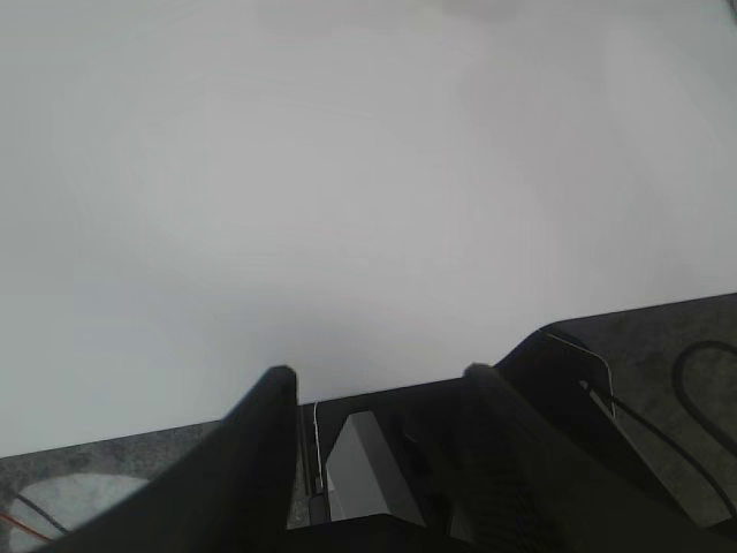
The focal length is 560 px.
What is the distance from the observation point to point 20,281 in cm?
31.1

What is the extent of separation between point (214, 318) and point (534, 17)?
0.888 feet

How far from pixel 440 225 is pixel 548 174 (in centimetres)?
7.8

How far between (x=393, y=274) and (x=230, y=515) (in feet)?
0.900

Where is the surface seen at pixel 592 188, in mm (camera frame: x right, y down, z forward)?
(142, -44, 363)

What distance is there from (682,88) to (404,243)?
0.696ft

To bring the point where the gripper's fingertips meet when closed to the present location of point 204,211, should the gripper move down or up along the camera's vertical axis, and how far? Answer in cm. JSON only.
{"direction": "up", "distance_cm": 5.8}

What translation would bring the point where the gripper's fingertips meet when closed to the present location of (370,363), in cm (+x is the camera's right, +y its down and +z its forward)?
(-0.1, 3.1, 21.7)

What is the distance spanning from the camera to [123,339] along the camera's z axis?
12.52 inches

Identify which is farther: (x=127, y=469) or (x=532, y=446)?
(x=127, y=469)

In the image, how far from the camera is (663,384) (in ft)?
4.879

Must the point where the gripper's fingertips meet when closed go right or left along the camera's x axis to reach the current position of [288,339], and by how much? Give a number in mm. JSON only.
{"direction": "left", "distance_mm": 49}

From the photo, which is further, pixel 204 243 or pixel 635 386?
pixel 635 386

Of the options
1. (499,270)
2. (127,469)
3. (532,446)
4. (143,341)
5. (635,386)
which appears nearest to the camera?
(532,446)

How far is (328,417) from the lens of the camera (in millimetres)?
1064

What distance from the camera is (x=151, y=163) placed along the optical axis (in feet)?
1.061

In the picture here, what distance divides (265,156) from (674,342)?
4.826ft

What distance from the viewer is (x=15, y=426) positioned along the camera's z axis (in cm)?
30.8

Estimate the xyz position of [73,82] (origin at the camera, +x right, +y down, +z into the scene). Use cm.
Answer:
(-16.5, -9.8, 31.9)

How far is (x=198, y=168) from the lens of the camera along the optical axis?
0.327 meters

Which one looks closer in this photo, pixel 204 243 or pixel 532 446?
pixel 532 446

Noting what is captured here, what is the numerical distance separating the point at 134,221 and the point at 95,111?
0.214ft

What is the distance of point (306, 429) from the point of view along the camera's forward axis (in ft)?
3.653

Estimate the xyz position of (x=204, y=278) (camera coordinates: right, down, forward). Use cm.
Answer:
(-9.4, 1.2, 32.5)

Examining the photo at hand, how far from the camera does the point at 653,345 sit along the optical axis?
1.483 meters

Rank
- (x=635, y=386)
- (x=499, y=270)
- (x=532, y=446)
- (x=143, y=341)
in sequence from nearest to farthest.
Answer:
(x=532, y=446), (x=143, y=341), (x=499, y=270), (x=635, y=386)

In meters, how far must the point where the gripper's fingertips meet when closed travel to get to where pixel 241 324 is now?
0.221
